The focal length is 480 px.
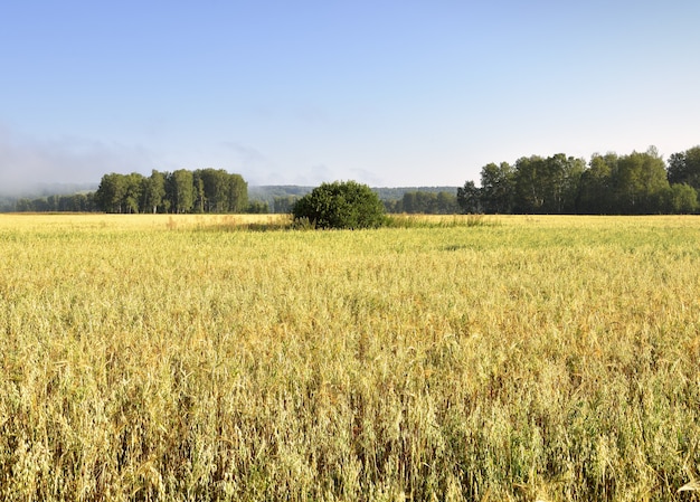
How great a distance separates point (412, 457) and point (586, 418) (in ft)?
4.00

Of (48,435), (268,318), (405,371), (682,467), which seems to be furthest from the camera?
(268,318)

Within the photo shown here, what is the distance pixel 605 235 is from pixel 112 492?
25.4m

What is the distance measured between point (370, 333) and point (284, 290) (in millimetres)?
3121

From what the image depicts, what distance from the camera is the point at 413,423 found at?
3043 mm

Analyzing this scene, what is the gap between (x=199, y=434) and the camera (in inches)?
110

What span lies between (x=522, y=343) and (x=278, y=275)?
5497mm

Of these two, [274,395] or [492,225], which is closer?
[274,395]

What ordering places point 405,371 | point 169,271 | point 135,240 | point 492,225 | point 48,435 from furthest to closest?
point 492,225 → point 135,240 → point 169,271 → point 405,371 → point 48,435

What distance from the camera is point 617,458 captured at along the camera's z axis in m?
2.71

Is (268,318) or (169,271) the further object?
(169,271)

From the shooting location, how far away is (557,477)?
95.0 inches

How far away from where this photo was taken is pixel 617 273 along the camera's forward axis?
1009cm

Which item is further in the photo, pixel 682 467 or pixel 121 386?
pixel 121 386

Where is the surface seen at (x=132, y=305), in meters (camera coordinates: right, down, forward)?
(-2.80, 0.71, 6.23)

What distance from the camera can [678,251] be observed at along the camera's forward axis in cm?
1500

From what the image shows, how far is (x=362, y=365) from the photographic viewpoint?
420 centimetres

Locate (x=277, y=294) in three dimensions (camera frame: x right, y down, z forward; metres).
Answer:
(-1.09, 0.66, 7.33)

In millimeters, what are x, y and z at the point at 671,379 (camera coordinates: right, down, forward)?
(2533, 1013, 3809)

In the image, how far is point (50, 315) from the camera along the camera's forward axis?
18.9 ft

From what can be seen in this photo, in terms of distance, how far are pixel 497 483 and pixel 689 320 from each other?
475 cm

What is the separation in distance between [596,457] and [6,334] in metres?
5.50

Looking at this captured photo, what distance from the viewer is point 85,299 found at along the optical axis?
6973mm
